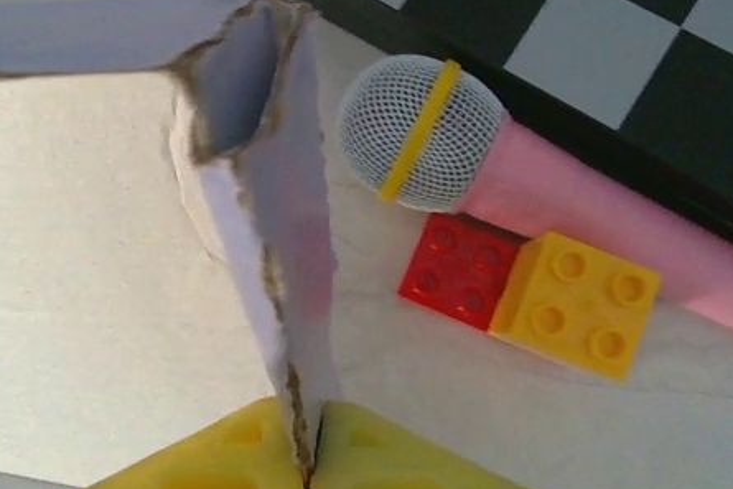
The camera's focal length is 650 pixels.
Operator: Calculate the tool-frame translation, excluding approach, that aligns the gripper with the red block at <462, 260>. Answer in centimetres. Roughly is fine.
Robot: right 5 centimetres and down 4 centimetres
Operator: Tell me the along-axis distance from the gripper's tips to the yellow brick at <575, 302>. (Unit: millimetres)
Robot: 77 millimetres
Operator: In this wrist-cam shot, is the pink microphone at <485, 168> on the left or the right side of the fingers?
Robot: right
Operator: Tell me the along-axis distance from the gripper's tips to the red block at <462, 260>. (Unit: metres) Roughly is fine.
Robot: 0.12 metres
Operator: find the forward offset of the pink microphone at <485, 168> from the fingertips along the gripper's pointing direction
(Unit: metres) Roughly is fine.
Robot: 0.12 metres
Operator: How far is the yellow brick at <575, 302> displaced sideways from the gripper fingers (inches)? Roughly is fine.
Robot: right 3 inches
